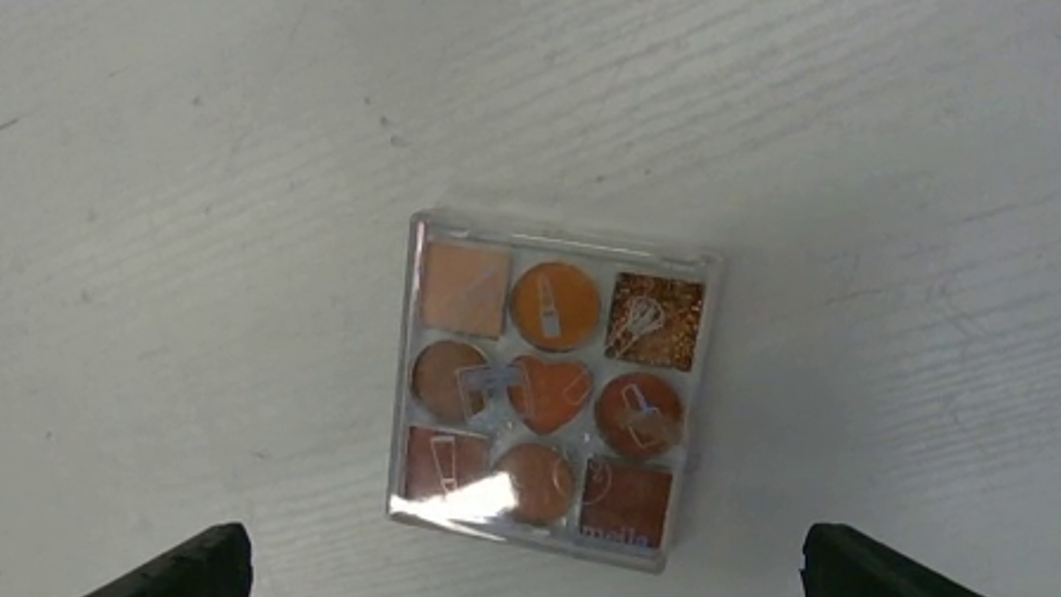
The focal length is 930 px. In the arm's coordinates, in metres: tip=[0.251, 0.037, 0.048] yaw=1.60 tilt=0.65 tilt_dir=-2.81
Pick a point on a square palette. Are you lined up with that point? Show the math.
Square palette: pixel (550, 344)
Spot straight below the gripper: (582, 459)
Offset right in the picture ≈ -0.007 m
Offset up in the picture ≈ 0.024 m
Picture right, in the arm's axes = (cos(yaw), sin(yaw)) = (cos(1.60), sin(1.60)) = (-0.029, 1.000)
Picture up, in the arm's axes = (-sin(yaw), cos(yaw)) = (-1.000, -0.029)
Move = offset right × picture right + offset up × picture up = -0.007 × (-0.029, 1.000) + 0.024 × (-1.000, -0.029) = (-0.024, -0.008) m
New position = tip + move = (0.251, 0.037) + (-0.024, -0.008) = (0.227, 0.029) m
Length of the move = √((-0.024)² + (-0.008)²) = 0.025 m
Lined up (within 0.02 m)? 0.025 ≥ 0.02, so no
